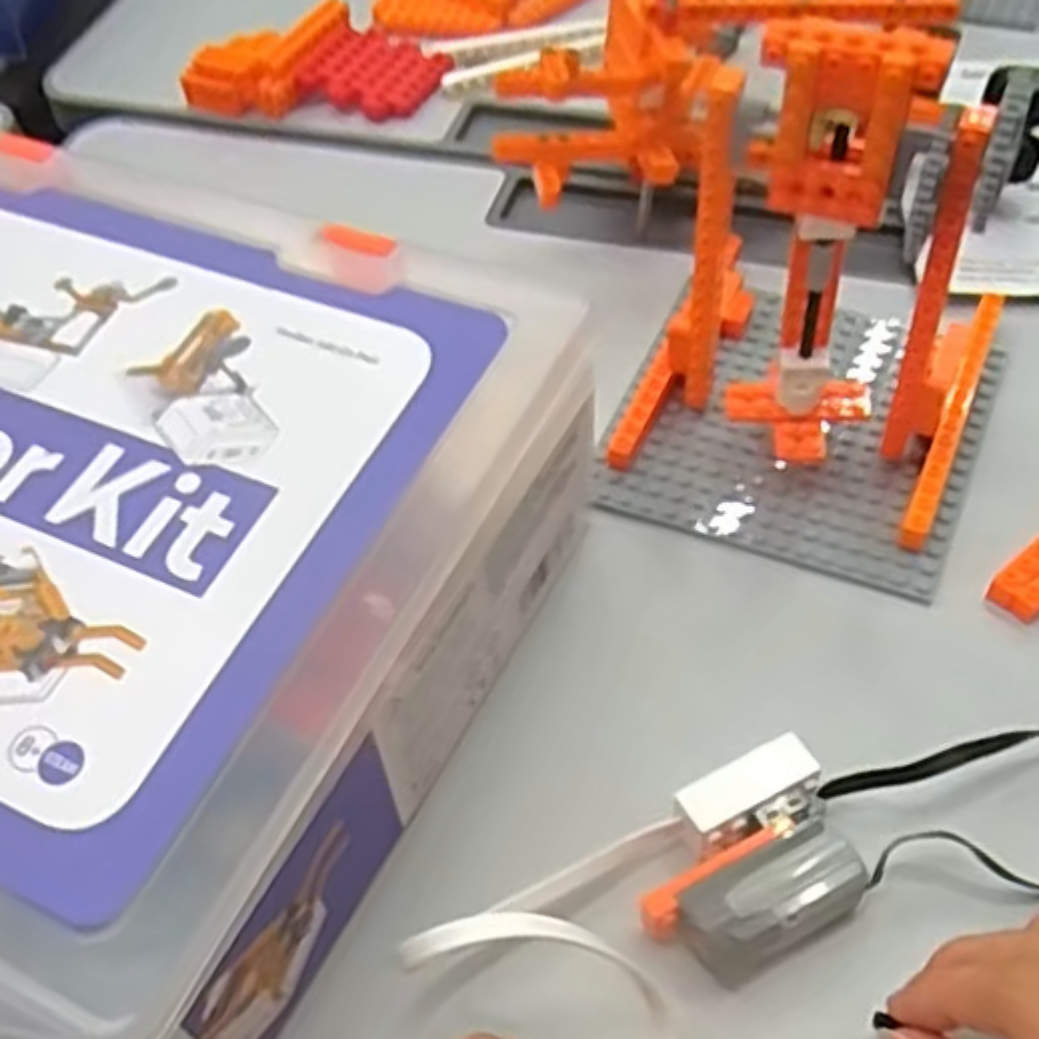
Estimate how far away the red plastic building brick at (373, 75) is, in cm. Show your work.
Edge pixels: (310, 56), (435, 92)
True span ≈ 6.4 cm
Apparent span = √((435 − 310)² + (92 − 56)²) = 130 px
Focal length ≈ 1130 px
Distance = focal length × true span ÷ apparent span = 1130 × 6.4 ÷ 130 = 55.6 cm
